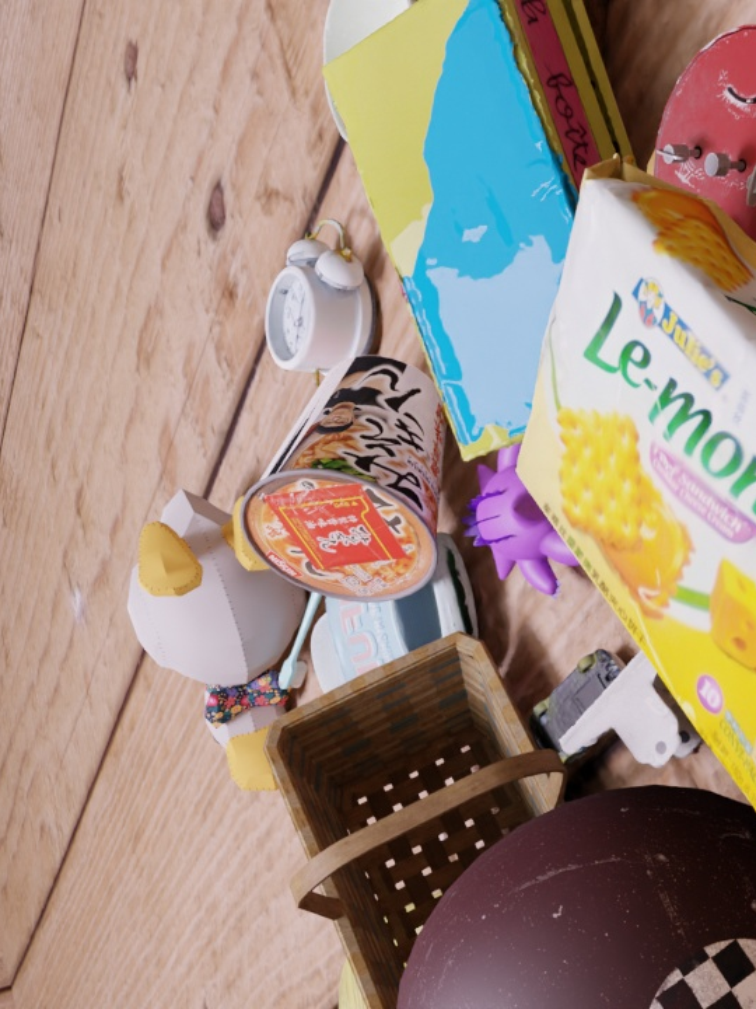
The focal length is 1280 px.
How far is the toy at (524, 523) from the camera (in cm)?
75.2
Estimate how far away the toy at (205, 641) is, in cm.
107.7
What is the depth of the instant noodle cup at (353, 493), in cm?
82.1
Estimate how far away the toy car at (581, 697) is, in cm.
74.8
